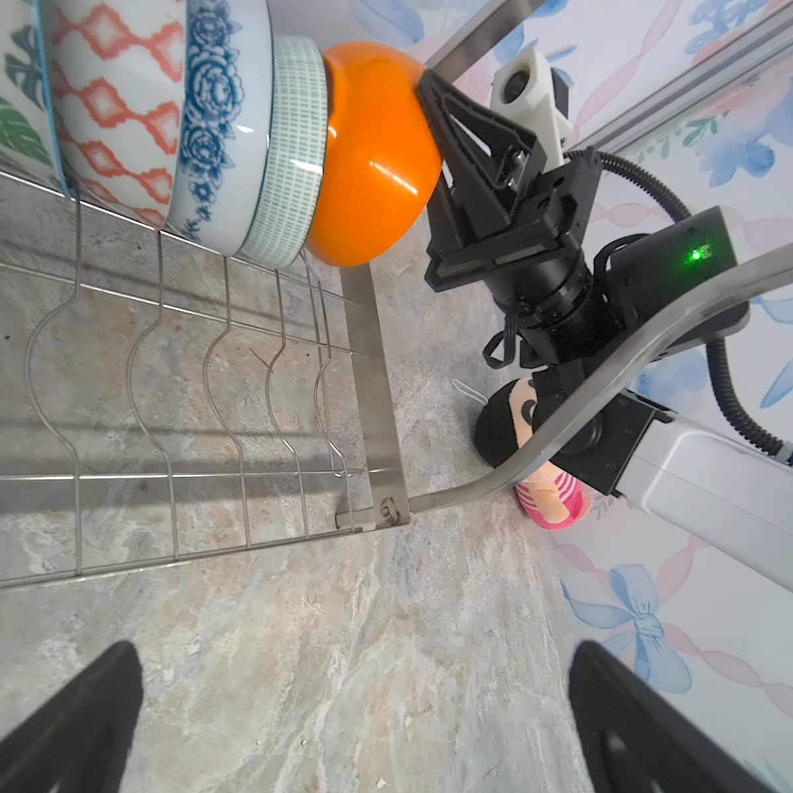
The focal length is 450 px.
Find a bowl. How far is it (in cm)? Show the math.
Location: (381, 170)
Edges: (326, 152), (441, 162)
Apparent size = √((441 − 326)² + (162 − 152)²) = 115 px
True size ≈ 6.2 cm
Distance from the camera = focal length × true size / apparent size = 450 × 6.2 / 115 = 24.3 cm
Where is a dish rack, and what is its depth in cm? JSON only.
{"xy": [328, 490], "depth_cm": 33.2}
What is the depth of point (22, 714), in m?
0.182
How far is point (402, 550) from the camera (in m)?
0.374
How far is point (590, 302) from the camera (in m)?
0.292
